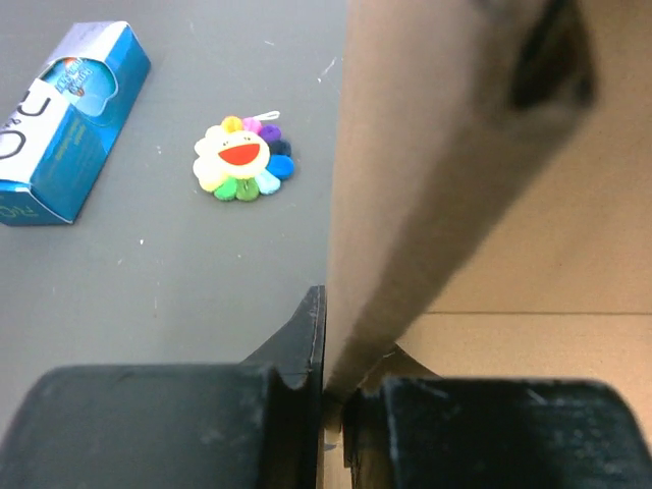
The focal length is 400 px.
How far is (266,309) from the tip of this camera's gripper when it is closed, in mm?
102

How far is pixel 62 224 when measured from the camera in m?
0.270

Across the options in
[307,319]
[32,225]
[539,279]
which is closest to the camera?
[307,319]

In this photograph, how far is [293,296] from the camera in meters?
0.245

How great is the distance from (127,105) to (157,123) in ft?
0.107

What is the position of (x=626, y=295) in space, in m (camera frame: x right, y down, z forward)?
(0.137, 0.024, 0.183)

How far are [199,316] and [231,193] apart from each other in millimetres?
89

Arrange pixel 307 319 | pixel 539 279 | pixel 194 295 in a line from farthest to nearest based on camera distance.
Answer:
pixel 194 295 → pixel 539 279 → pixel 307 319

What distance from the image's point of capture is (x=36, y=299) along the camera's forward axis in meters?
0.241

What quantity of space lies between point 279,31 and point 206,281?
0.951 ft

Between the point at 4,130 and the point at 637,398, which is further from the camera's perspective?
the point at 4,130

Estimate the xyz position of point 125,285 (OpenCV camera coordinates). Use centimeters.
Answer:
(-12.8, 2.5, 24.7)

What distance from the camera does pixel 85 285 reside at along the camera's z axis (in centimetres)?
24.6

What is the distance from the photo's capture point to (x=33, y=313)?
23.6cm

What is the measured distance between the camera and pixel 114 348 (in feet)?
0.740

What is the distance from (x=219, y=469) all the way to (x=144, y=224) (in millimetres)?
273

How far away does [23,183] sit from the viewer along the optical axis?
235 millimetres

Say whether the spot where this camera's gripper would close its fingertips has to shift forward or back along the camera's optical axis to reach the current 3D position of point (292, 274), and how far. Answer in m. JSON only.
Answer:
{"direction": "forward", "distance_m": 0.104}

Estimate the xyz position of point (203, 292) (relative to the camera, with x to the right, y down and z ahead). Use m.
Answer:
(-0.079, 0.029, 0.246)

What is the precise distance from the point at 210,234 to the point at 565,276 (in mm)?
209

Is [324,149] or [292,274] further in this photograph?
[324,149]

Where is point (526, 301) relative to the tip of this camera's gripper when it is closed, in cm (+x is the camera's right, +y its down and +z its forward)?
(9.0, 0.7, 3.5)

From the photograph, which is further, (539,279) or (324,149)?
(324,149)

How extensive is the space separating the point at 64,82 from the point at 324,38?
237mm

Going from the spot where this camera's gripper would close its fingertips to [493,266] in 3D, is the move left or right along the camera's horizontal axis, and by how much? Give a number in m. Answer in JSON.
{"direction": "right", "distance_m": 0.067}

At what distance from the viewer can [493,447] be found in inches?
1.17

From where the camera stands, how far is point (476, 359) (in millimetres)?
185
